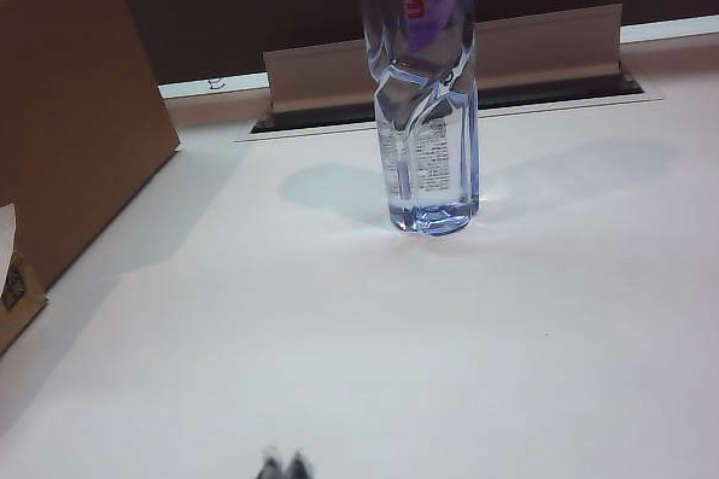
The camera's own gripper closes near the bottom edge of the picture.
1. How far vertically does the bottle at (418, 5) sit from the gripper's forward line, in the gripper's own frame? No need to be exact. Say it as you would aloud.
four centimetres up
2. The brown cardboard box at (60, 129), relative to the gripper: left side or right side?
left
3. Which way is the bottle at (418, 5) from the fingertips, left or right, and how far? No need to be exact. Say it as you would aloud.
four centimetres to the right
